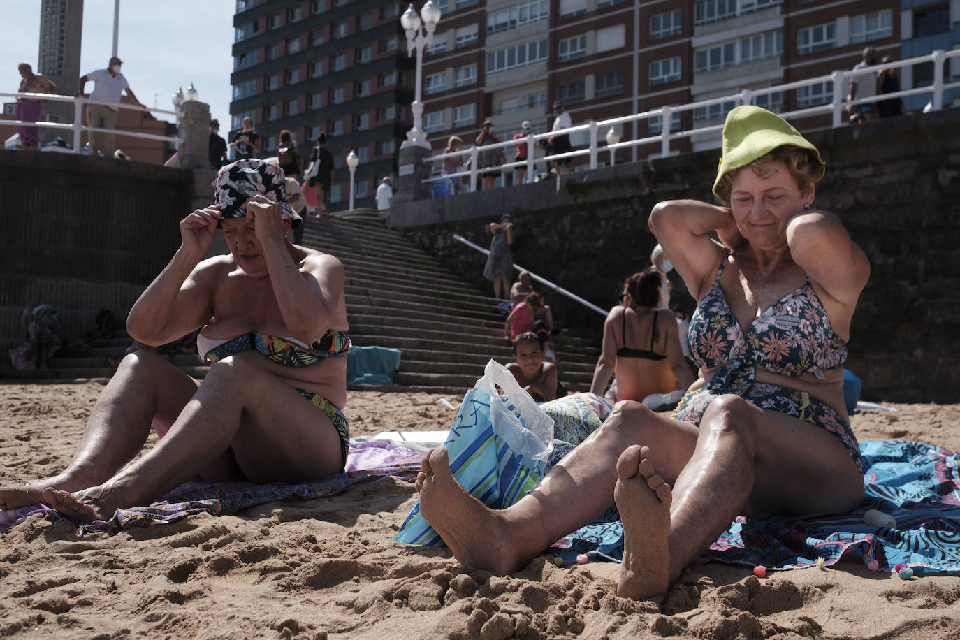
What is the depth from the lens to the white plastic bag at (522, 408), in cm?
285.2
